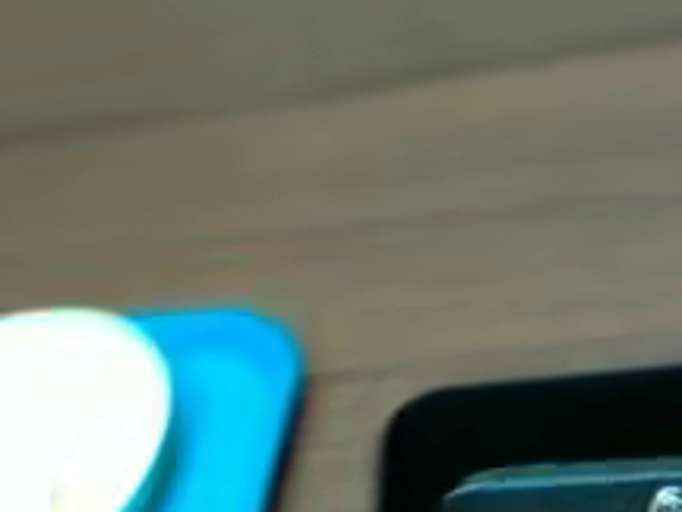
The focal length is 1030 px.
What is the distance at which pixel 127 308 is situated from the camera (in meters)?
0.50

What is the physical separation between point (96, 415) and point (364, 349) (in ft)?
0.37

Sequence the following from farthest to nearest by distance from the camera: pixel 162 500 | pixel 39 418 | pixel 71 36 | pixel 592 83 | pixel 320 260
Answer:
pixel 71 36 → pixel 592 83 → pixel 320 260 → pixel 39 418 → pixel 162 500

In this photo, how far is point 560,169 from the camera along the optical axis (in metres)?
0.51

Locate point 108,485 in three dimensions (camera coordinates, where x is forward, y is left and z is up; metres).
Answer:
(0.384, 0.088, -0.086)

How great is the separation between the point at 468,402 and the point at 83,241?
31.3 centimetres

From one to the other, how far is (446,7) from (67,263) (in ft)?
0.88

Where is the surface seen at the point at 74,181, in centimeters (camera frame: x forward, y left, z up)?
(65.6, 17.6, 4.8)

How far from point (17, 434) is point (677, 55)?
1.300 feet

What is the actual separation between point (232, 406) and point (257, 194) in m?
0.19

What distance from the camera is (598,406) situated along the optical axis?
32.9 cm

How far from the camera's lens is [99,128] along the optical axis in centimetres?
73.1

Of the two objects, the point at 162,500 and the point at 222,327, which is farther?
the point at 222,327

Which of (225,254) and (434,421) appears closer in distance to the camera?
(434,421)

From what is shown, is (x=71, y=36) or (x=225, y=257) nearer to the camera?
(x=225, y=257)

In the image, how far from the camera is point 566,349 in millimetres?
401

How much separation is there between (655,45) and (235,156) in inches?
9.54

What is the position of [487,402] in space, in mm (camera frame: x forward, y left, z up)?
(333, -43, -44)

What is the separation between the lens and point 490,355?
1.337 ft

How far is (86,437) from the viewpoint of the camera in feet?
1.35

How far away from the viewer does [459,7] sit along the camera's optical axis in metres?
0.62

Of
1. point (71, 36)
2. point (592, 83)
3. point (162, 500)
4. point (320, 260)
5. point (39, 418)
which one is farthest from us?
point (71, 36)

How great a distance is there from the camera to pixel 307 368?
0.43m
